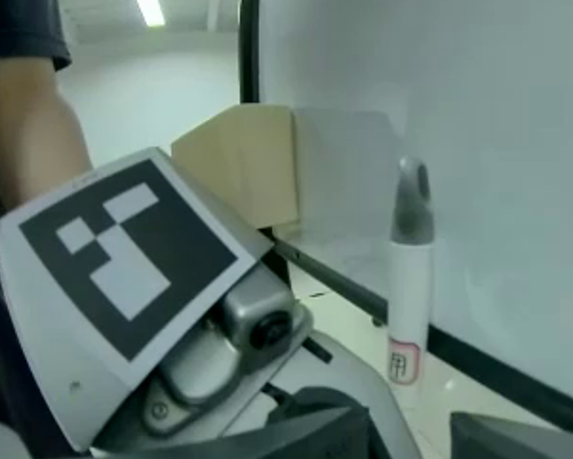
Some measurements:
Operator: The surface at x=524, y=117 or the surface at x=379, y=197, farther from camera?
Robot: surface at x=379, y=197
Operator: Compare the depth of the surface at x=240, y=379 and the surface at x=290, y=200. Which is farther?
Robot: surface at x=290, y=200
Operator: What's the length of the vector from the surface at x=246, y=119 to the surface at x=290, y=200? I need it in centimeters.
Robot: 8.1
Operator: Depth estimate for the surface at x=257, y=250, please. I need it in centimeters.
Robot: 10.9
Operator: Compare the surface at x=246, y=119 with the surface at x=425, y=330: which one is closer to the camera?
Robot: surface at x=425, y=330
